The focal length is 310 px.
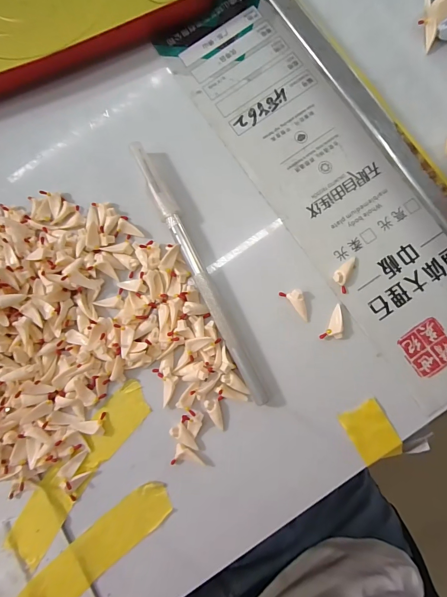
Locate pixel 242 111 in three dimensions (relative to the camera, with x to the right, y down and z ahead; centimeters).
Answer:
(1.1, -10.4, 16.6)

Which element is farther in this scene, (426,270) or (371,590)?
(371,590)

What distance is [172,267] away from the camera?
158 mm

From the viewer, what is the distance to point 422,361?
156 mm

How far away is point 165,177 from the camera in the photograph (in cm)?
16.1

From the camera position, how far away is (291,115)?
6.51 inches

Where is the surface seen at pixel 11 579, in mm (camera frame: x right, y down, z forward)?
(-99, 130, 153)

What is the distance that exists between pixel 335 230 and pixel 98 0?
198mm

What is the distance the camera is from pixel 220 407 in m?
0.158

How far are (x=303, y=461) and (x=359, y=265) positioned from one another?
0.327 feet

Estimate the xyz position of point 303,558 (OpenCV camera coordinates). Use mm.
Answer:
(69, 222, 288)

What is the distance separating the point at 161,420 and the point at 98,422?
3.1cm

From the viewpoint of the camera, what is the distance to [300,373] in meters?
0.158

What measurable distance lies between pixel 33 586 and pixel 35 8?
12.34 inches

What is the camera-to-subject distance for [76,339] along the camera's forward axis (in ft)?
0.521

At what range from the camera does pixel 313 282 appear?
0.160m

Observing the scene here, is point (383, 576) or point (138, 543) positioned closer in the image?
point (138, 543)

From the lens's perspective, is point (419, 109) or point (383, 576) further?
point (383, 576)

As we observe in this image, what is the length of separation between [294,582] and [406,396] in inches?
8.80

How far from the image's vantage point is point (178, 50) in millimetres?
170

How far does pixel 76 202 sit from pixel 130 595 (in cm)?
19.6
